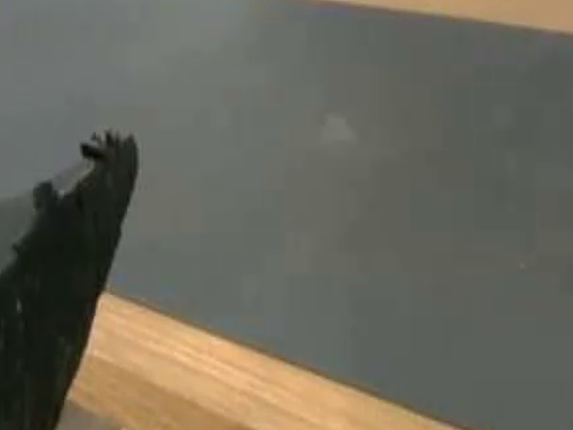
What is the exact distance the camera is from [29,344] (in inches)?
3.74

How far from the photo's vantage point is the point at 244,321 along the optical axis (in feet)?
0.85

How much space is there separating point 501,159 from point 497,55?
15.7 cm

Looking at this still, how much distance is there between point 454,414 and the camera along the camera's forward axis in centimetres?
21.5

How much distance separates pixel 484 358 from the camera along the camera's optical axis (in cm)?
23.3

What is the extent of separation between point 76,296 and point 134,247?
0.20 m

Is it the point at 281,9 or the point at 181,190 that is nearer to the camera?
the point at 181,190

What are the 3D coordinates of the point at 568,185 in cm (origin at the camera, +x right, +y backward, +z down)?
(14.8, -32.5, -1.1)

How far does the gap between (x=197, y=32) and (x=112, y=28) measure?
3.01 inches

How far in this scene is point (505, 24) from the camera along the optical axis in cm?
54.5

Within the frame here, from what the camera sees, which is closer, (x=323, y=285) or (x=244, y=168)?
(x=323, y=285)

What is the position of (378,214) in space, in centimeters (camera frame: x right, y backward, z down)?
(4.5, -31.3, 0.0)

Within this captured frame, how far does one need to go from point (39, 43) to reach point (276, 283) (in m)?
0.36

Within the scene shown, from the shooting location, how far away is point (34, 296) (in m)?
0.10

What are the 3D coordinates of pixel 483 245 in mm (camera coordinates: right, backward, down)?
(90, -288, 11)

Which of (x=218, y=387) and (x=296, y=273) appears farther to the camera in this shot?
(x=296, y=273)

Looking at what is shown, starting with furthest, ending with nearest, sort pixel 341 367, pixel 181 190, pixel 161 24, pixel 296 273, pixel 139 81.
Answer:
pixel 161 24 > pixel 139 81 > pixel 181 190 > pixel 296 273 > pixel 341 367

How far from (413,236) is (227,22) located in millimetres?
331

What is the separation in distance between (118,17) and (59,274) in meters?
0.53

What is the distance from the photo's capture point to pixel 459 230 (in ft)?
0.98

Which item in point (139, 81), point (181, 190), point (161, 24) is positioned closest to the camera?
point (181, 190)

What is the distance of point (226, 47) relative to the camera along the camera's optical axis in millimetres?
524

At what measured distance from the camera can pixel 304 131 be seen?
391 millimetres
